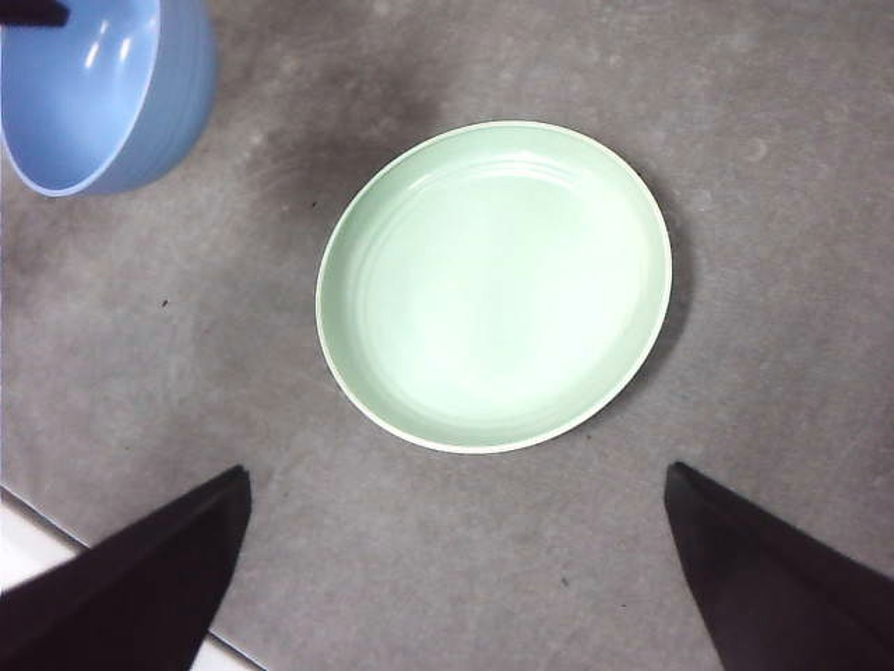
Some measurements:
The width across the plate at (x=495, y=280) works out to 20 centimeters.
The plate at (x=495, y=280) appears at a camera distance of 37 centimeters.
